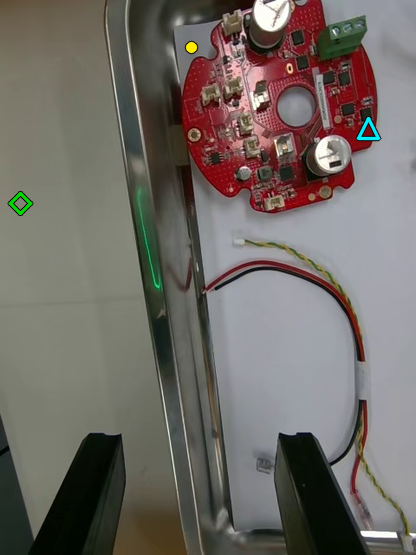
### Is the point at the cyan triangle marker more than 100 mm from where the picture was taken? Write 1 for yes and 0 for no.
1

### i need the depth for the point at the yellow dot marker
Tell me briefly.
Close to 164 mm.

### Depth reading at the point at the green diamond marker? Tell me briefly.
It's about 201 mm away.

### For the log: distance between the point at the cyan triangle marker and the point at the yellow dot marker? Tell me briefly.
About 93 mm.

